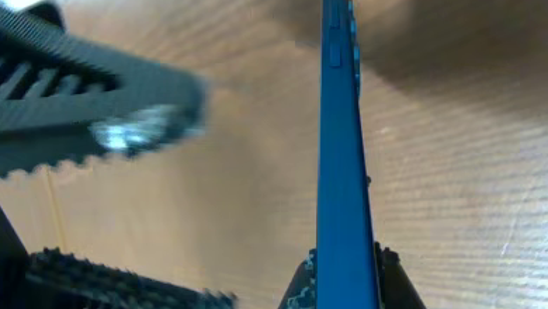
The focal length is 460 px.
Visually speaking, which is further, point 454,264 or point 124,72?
point 454,264

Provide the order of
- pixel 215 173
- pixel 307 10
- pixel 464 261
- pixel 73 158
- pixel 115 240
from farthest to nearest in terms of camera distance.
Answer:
pixel 115 240 → pixel 215 173 → pixel 307 10 → pixel 464 261 → pixel 73 158

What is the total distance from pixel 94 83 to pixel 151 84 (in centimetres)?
1.1

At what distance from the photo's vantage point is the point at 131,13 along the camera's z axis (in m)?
0.441

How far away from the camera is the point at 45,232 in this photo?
2.852 ft

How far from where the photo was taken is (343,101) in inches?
4.15

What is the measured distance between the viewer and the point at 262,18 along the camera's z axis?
276 millimetres

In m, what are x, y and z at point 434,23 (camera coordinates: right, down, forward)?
(0.067, -0.055, 0.180)

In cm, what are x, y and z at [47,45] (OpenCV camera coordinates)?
(-4.4, -2.1, 9.5)

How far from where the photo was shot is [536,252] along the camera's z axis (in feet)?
0.537

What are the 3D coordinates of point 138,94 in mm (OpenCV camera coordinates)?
(-25, -11, 88)

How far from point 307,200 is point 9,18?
19.9cm

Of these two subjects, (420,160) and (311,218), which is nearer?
(420,160)

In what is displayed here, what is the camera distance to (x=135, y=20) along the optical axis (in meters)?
0.435

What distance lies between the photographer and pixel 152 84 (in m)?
0.091

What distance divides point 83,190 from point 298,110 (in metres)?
0.526

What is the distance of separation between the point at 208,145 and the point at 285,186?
3.88 inches

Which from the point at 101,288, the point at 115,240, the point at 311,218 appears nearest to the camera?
the point at 101,288

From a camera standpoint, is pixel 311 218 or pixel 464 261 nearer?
pixel 464 261

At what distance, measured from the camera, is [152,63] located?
96mm

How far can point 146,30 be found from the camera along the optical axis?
1.372 feet

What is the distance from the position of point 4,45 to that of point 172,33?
29.3 centimetres

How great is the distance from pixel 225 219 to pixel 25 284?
199mm
